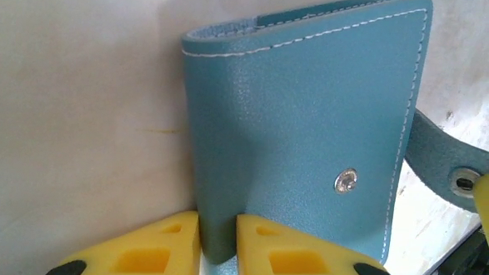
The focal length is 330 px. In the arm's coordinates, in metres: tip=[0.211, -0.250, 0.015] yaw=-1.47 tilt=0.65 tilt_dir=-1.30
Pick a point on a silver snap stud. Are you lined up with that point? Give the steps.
Silver snap stud: at (346, 180)
Going straight down, the gripper lands at: (219, 228)
Error right in the image ≈ 0.040 m
Error up in the image ≈ 0.008 m
Image right, in the arm's axes = (cos(yaw), sin(yaw)) = (cos(-1.47), sin(-1.47)) = (0.101, -0.995)
Image up, in the arm's axes = (-sin(yaw), cos(yaw)) = (0.995, 0.101)
Move = error right × image right + error up × image up = 0.040 × (0.101, -0.995) + 0.008 × (0.995, 0.101) = (0.012, -0.039) m
Target = tip + move = (0.211, -0.250) + (0.012, -0.039) = (0.223, -0.289) m
Distance to move = √(0.012² + (-0.039)²) = 0.041 m
Lined up (within 0.02 m)? 0.041 ≥ 0.02, so no
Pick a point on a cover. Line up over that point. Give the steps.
Cover: at (306, 113)
Going straight down, the gripper lands at: (219, 228)
Error right in the image ≈ 0.019 m
Error up in the image ≈ 0.034 m
Image right, in the arm's axes = (cos(yaw), sin(yaw)) = (cos(-1.47), sin(-1.47)) = (0.101, -0.995)
Image up, in the arm's axes = (-sin(yaw), cos(yaw)) = (0.995, 0.101)
Move = error right × image right + error up × image up = 0.019 × (0.101, -0.995) + 0.034 × (0.995, 0.101) = (0.036, -0.015) m
Target = tip + move = (0.211, -0.250) + (0.036, -0.015) = (0.247, -0.265) m
Distance to move = √(0.036² + (-0.015)²) = 0.039 m
Already lined up (within 0.02 m)? 0.039 ≥ 0.02, so no
